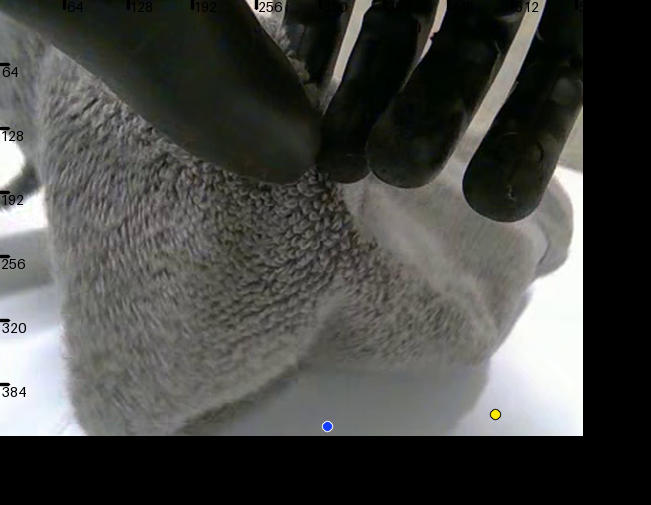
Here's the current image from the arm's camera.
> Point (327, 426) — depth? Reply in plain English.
The distance between the lens and point (327, 426) is 291 mm.
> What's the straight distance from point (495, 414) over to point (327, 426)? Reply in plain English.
From point (495, 414) to point (327, 426) it is 99 mm.
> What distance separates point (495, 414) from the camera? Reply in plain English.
Point (495, 414) appears at a camera distance of 300 mm.
